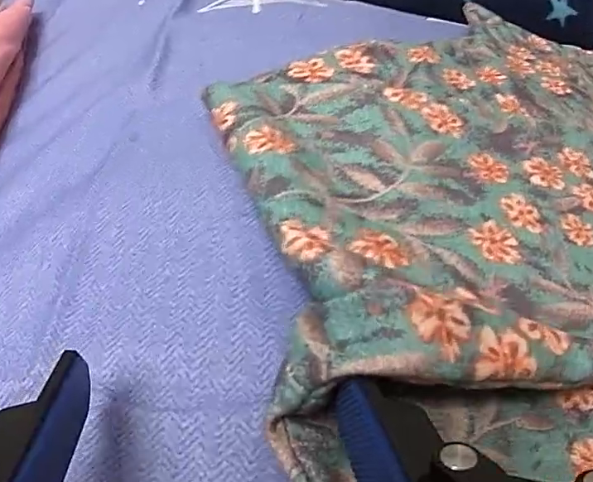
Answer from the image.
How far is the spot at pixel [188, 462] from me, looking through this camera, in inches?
4.4 in.
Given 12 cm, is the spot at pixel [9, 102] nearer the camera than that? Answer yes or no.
No.
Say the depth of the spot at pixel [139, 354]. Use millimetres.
134 mm.
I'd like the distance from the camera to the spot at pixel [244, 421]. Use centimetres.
12.0 cm.
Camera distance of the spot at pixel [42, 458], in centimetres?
7.3 cm.
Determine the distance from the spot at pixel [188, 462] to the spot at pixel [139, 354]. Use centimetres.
3.6 cm.
